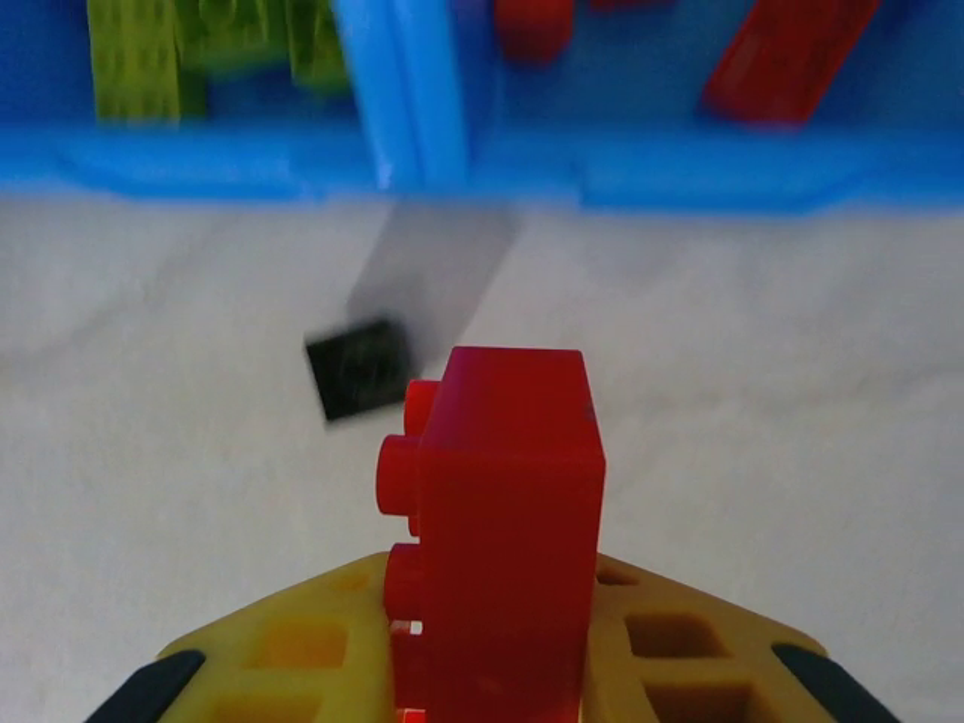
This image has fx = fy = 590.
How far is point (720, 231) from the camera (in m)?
0.207
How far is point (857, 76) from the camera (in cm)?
19.4
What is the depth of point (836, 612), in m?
0.209
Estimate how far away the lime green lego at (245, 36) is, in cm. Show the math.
Physical span ≈ 3.4 cm
Edges: (176, 36), (286, 36)
Span in the image = 286 - 176 = 110 px
Distance from the camera = focal length * physical span / span in the image = 590 * 3.4 / 110 = 18.2 cm
